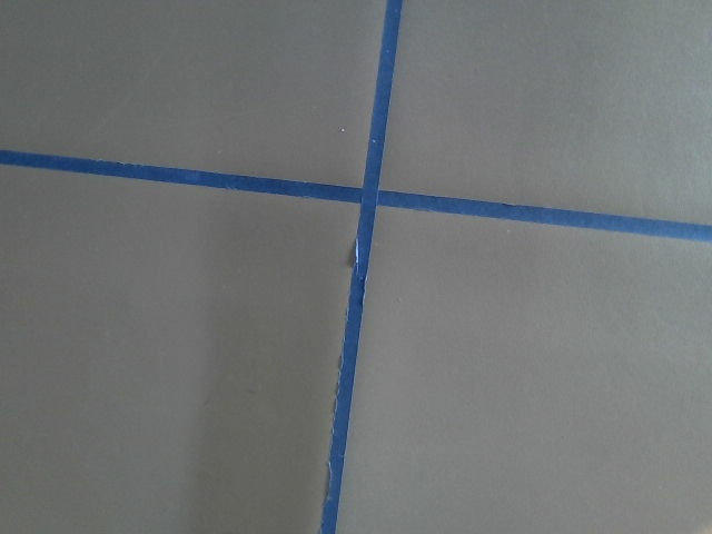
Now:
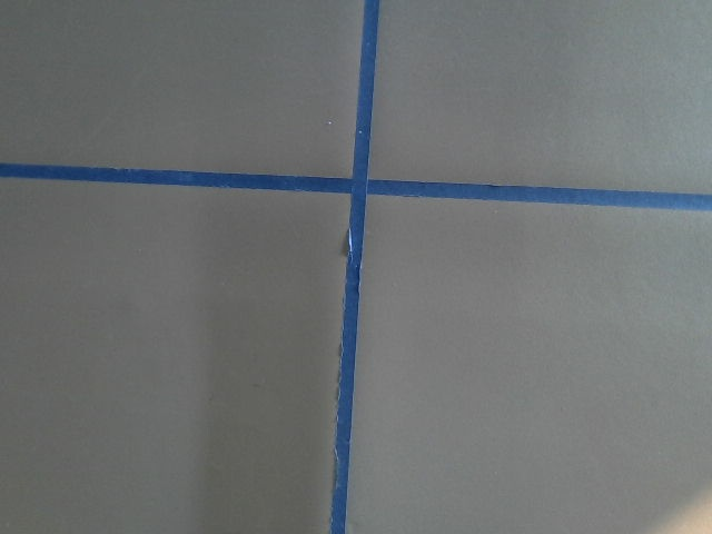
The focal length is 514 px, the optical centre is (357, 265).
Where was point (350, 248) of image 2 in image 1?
[357, 259]
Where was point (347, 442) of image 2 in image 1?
[342, 456]
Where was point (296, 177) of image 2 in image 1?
[305, 183]
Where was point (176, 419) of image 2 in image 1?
[169, 422]
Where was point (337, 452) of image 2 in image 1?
[331, 465]
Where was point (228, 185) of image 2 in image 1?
[236, 187]
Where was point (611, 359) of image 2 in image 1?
[616, 390]
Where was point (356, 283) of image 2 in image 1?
[360, 295]
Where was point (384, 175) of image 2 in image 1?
[396, 186]
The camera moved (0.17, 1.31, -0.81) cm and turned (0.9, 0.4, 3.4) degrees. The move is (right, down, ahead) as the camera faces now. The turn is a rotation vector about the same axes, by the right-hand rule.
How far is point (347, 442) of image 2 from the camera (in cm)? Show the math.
In image 1: (342, 456)
Lens distortion: small
Without the rotation = (342, 456) rotated by (-0.9, -0.4, -3.4) degrees = (350, 466)
Shift in y = 466 − 442 = 24 px
Pixels from centre = 466 − 265 = 201 px
Depth = (focal length × move down − pixels from centre × move ahead) ÷ shift = (514 × 1.31 − 201 × (-0.81)) ÷ 24 = (673.34 − (-162.81)) ÷ 24 = 836.15 ÷ 24 = 34.8 cm
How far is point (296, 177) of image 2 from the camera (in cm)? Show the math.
In image 1: (305, 183)
Lens distortion: small
Without the rotation = (305, 183) rotated by (-0.9, -0.4, -3.4) degrees = (297, 195)
Shift in y = 195 − 177 = 18 px
Pixels from centre = 195 − 265 = -70 px
Depth = (focal length × move down − pixels from centre × move ahead) ÷ shift = (514 × 1.31 − (-70) × (-0.81)) ÷ 18 = (673.34 − 56.7) ÷ 18 = 616.64 ÷ 18 = 34.3 cm
